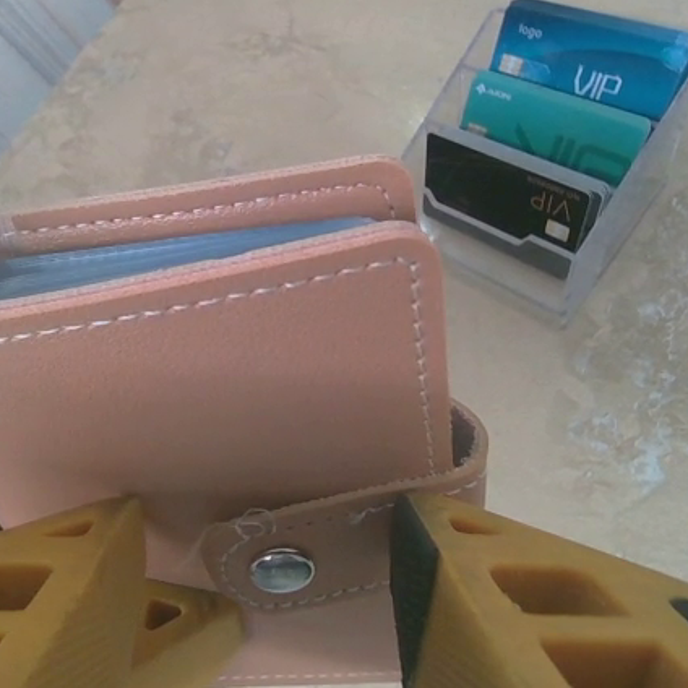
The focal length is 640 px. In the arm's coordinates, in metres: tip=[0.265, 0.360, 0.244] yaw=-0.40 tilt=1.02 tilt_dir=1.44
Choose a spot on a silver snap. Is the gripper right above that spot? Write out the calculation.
Silver snap: at (286, 568)
Spot straight below the gripper: (271, 525)
Offset right in the image ~ -0.001 m
Offset up in the image ~ -0.005 m
Image right, in the arm's axes = (cos(yaw), sin(yaw)) = (cos(-0.40), sin(-0.40)) = (0.921, -0.389)
Image up, in the arm's axes = (-sin(yaw), cos(yaw)) = (0.389, 0.921)
Move = offset right * image right + offset up * image up = -0.001 * (0.921, -0.389) + (-0.005) * (0.389, 0.921) = (-0.003, -0.004) m
Target = tip + move = (0.265, 0.360) + (-0.003, -0.004) = (0.262, 0.356) m
Distance to move = sqrt((-0.003)**2 + (-0.004)**2) = 0.005 m
Lined up (within 0.02 m)? 0.005 < 0.02, so yes
